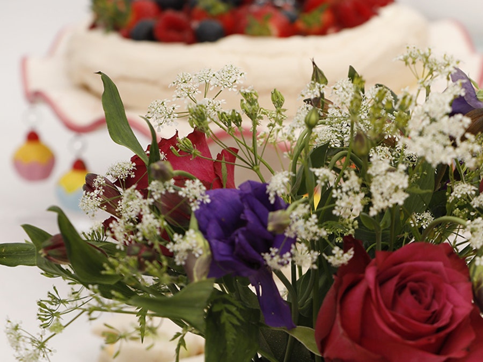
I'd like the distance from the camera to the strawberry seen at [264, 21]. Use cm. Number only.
64.4
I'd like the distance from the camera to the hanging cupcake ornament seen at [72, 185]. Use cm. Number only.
68.0
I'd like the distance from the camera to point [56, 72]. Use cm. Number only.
71.4
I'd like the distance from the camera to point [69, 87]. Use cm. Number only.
68.5
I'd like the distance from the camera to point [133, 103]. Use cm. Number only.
63.4
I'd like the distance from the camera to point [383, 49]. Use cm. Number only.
63.2
